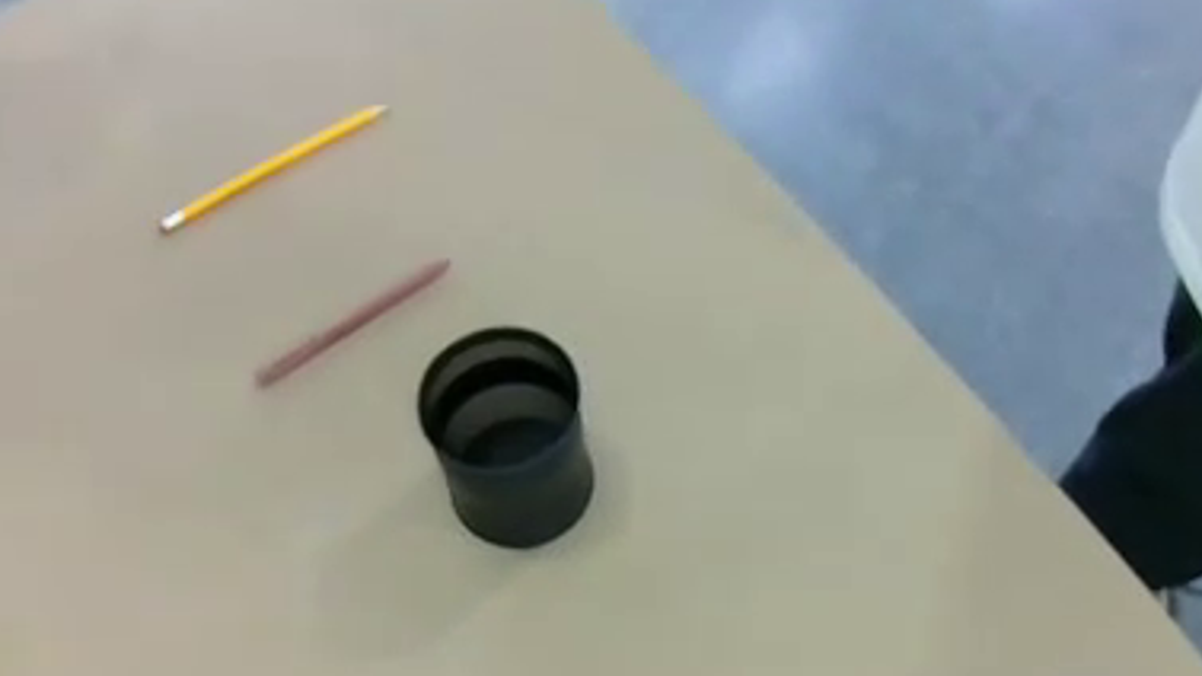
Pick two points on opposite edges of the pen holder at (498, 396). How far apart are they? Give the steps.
Real size ≈ 11.7 cm
Opposite edges: (474, 337), (554, 538)
Size in pixels = √((554 − 474)² + (538 − 337)²) = 216 px
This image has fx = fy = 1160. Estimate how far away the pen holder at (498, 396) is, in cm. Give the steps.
Depth = focal length × real size ÷ size in pixels = 1160 × 11.7 ÷ 216 = 62.8 cm
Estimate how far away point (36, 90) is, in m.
0.816
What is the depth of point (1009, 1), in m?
2.142
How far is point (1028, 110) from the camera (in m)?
2.008
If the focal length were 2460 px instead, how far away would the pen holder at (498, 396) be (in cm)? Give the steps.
Depth = focal length × real size ÷ size in pixels = 2460 × 11.7 ÷ 216 = 133.2 cm
